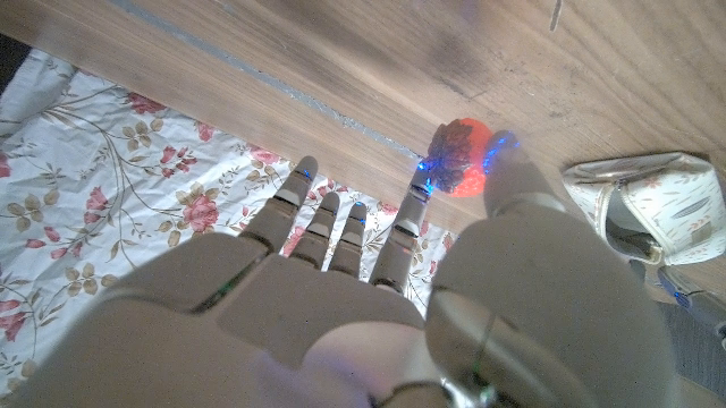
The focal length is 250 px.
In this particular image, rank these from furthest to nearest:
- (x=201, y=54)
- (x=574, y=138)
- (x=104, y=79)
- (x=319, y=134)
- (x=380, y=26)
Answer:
(x=104, y=79), (x=319, y=134), (x=201, y=54), (x=574, y=138), (x=380, y=26)

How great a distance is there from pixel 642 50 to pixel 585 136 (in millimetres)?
75

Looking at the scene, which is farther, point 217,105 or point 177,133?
point 177,133

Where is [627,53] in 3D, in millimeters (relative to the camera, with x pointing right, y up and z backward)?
(134, 76, -131)

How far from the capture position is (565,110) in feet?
0.581

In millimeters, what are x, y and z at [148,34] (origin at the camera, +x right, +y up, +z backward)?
(-215, 162, -249)

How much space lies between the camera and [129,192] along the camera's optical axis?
1.385 feet

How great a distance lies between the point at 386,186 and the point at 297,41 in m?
0.290

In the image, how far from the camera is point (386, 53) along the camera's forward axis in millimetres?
179

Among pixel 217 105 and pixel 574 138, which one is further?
pixel 217 105

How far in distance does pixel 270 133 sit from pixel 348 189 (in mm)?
203

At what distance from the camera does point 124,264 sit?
414 millimetres

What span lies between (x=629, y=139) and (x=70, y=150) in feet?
2.276

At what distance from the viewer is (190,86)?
0.328 metres

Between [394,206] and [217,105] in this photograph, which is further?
[394,206]

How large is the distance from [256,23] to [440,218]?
0.454 metres

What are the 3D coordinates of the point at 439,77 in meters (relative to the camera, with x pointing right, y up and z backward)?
(0.053, 0.091, -0.185)

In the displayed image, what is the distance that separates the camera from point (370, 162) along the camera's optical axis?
37.6 cm

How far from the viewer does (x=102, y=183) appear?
0.412 m

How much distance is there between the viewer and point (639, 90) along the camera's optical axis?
0.482ft

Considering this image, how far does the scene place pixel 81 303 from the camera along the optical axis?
395 mm

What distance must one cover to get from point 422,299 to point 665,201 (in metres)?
0.453

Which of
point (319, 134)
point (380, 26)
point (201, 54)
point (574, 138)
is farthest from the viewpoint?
point (319, 134)
